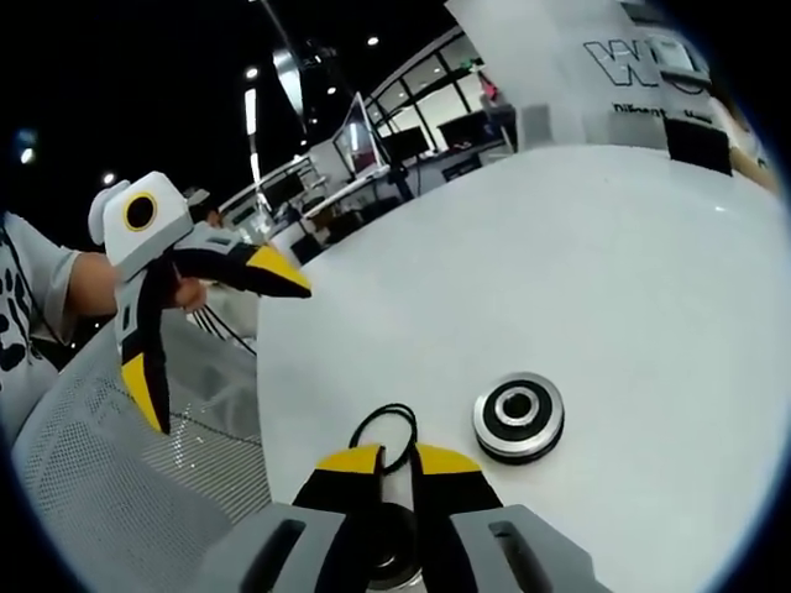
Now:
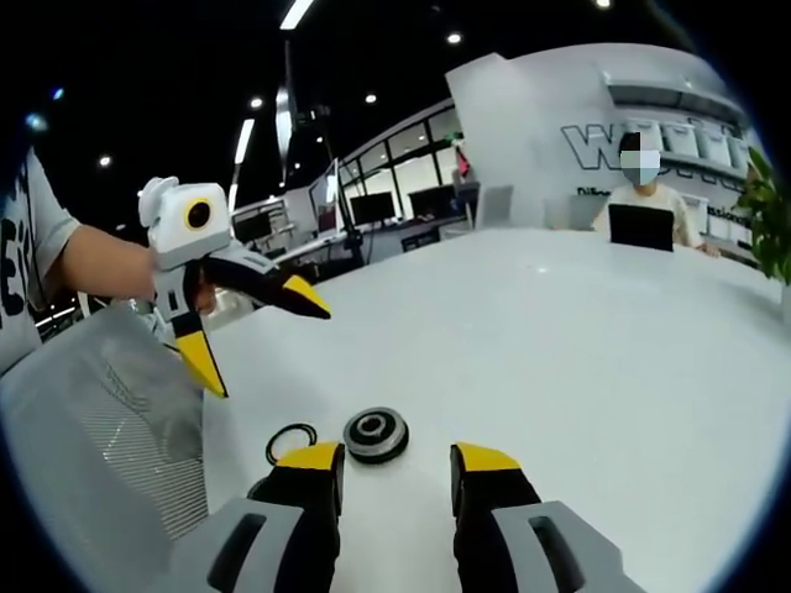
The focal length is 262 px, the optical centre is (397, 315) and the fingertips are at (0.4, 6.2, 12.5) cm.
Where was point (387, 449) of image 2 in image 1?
[541, 446]
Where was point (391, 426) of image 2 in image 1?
[547, 408]
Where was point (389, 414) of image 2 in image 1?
[536, 385]
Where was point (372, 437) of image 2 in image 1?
[521, 430]
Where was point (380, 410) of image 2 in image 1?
[518, 380]
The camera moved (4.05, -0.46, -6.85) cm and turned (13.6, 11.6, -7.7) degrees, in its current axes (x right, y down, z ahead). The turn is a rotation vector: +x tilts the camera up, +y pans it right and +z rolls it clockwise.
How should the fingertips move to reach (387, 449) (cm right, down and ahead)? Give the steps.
Same point in image 1: (541, 446)
Lens distortion: too large to triangulate
Depth ≈ 14.7 cm
Right of the camera ≈ -0.6 cm
Down from the camera ≈ 8.3 cm
From the fingertips = (right, down, depth) - fingertips = (-0.6, 8.3, 14.7) - (0.4, 6.2, 12.5) = (-1.0, 2.1, 2.2) cm
Is that point where the fingertips would close? no
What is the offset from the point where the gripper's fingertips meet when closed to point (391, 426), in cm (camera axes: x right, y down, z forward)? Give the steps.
Same point in image 1: (547, 408)
Lens distortion: too large to triangulate
Depth ≈ 15.9 cm
Right of the camera ≈ -0.4 cm
Down from the camera ≈ 7.2 cm
From the fingertips = (right, down, depth) - fingertips = (-0.4, 7.2, 15.9) - (0.4, 6.2, 12.5) = (-0.8, 1.0, 3.4) cm
Is that point where the fingertips would close? no
